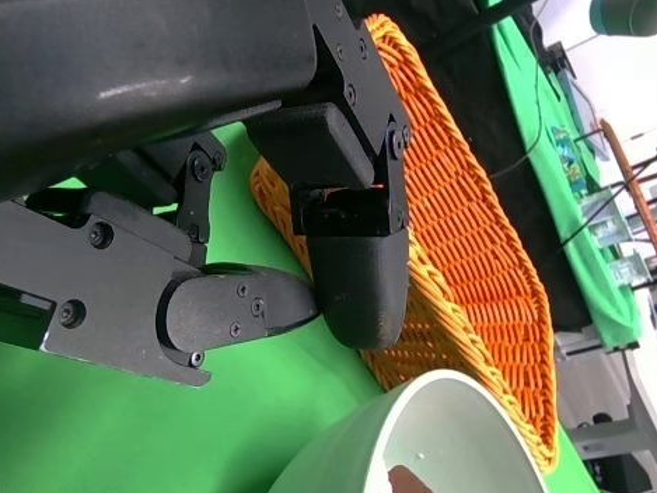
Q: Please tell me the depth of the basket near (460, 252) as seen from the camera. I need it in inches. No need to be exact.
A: 19 in
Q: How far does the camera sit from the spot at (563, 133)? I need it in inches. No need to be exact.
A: 41 in
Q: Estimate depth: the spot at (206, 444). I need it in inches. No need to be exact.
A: 10 in
